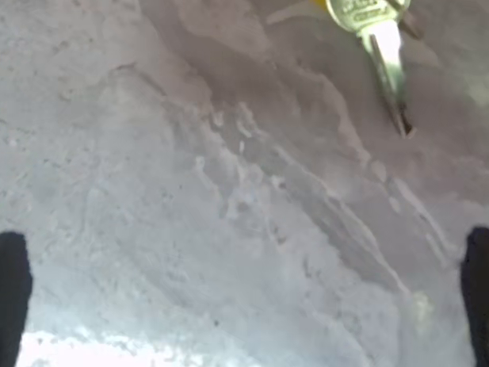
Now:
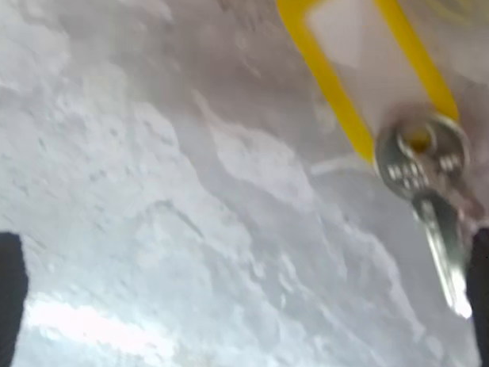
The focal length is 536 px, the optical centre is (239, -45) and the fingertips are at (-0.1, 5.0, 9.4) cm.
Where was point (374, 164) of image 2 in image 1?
[326, 6]
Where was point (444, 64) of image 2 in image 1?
out of view
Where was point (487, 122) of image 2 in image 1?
out of view
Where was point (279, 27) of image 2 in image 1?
out of view
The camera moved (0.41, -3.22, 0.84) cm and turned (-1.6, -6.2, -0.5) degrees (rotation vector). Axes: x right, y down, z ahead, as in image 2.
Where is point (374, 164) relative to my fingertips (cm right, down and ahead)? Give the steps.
Same point in image 1: (326, 6)
Lens distortion: small
Without the rotation = (326, 6) rotated by (1.6, 6.2, 0.5) degrees = (386, -7)
Parallax in y = -7 - 164 = -171 px
Pixels from centre = -7 - (-45) = 38 px
Depth = (focal length * move down - pixels from centre * move ahead) / parallax = (536 * (-3.22) - 38 * 0.84) / (-171) = (-1725.92 - 31.92) / (-171) = -1757.84 / (-171) = 10.3 cm
Right of the camera ~ 2.6 cm
Down from the camera ~ 3.8 cm
From the fingertips = (right, down, depth) - fingertips = (2.6, 3.8, 10.3) - (-0.1, 5.0, 9.4) = (2.7, -1.2, 0.9) cm
Between the fingers? maybe
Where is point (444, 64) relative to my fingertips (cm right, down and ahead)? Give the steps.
Same point in image 1: out of view, so can't triangulate
Depth ~ 10.7 cm
Right of the camera ~ 4.1 cm
Down from the camera ~ 2.0 cm
From the fingertips = (right, down, depth) - fingertips = (4.1, 2.0, 10.7) - (-0.1, 5.0, 9.4) = (4.2, -3.0, 1.3) cm
Between the fingers? no
